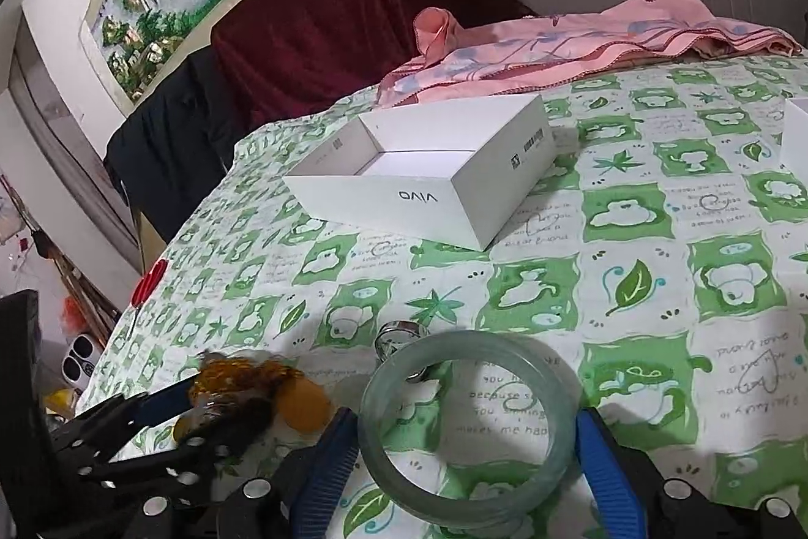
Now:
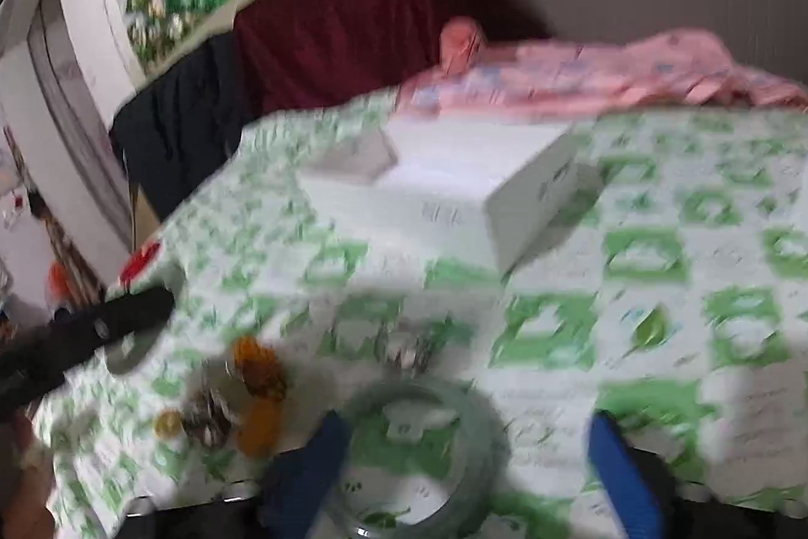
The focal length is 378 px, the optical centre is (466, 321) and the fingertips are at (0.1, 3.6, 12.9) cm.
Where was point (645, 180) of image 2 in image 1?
[624, 138]
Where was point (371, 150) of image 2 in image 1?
[353, 143]
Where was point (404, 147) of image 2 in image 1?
[384, 136]
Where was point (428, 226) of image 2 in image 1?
[409, 208]
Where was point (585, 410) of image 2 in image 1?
[571, 373]
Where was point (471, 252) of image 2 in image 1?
[452, 228]
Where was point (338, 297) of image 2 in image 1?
[331, 288]
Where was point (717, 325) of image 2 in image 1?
[704, 274]
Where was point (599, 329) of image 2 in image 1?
[581, 288]
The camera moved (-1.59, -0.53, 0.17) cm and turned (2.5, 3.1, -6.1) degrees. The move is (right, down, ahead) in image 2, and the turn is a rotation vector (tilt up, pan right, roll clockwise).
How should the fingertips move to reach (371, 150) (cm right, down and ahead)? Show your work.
In image 1: (353, 143)
Lens distortion: too large to triangulate
Estimated depth ≈ 29.9 cm
Right of the camera ≈ -8.3 cm
Down from the camera ≈ -14.9 cm
Offset = (right, down, depth) - fingertips = (-8.3, -14.9, 29.9) - (0.1, 3.6, 12.9) = (-8.4, -18.5, 17.0) cm
Between the fingers? no
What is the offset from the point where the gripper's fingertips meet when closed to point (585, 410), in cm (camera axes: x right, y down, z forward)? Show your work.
In image 1: (571, 373)
Lens distortion: too large to triangulate
Estimated depth ≈ 13.2 cm
Right of the camera ≈ 4.4 cm
Down from the camera ≈ 3.3 cm
Offset = (right, down, depth) - fingertips = (4.4, 3.3, 13.2) - (0.1, 3.6, 12.9) = (4.3, -0.3, 0.3) cm
Between the fingers? maybe
